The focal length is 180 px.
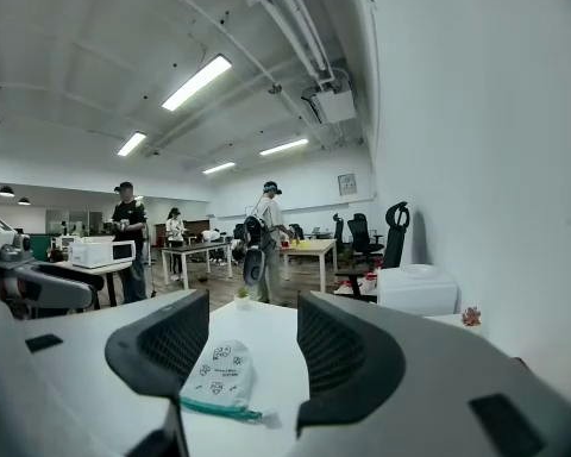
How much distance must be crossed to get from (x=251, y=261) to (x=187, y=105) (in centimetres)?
328.0

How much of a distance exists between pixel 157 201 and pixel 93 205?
2.071 m

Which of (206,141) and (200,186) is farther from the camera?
(200,186)

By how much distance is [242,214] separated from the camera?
5994 millimetres

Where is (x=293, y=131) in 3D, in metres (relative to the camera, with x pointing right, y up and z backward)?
(0.262, 2.420, -4.140)

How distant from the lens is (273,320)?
2.116 feet

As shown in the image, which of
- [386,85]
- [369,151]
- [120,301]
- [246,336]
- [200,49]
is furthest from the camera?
[369,151]

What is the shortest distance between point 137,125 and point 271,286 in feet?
15.022

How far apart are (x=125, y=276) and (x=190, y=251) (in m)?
1.091

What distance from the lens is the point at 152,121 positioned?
115.66 inches

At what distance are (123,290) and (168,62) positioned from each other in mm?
3587

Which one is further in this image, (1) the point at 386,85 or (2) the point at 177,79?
(2) the point at 177,79

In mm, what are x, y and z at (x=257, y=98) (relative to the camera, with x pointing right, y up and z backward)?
(-447, 2442, -2808)

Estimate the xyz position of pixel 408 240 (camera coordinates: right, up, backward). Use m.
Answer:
(1.038, -0.127, -1.430)

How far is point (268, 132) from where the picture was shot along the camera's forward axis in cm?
413.5

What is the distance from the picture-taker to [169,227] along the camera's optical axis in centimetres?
329.6

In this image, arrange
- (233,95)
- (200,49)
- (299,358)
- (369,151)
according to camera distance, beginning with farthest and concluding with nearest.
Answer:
(369,151) > (233,95) > (200,49) > (299,358)

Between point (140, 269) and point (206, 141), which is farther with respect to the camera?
point (206, 141)

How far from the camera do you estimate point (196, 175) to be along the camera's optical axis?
5.680 m

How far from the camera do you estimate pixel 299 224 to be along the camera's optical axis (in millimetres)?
5359

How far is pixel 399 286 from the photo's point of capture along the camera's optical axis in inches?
24.95

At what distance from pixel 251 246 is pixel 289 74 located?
108.35 inches

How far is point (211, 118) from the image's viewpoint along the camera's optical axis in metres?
2.949
